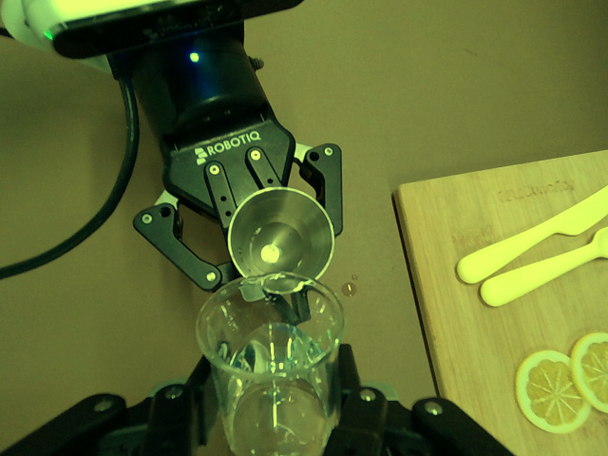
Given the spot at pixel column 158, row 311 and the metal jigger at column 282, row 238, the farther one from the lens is the spot at pixel column 158, row 311.
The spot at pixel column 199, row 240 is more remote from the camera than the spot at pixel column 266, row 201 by 14.4 centimetres.
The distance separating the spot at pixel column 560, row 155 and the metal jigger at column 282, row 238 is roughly 30.1 centimetres.
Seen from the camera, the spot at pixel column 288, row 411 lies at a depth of 13.0 centimetres.
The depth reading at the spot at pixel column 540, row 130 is 34.2 centimetres.
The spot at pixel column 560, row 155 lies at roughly 33.8 centimetres from the camera.
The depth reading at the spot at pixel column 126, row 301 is 30.0 centimetres.
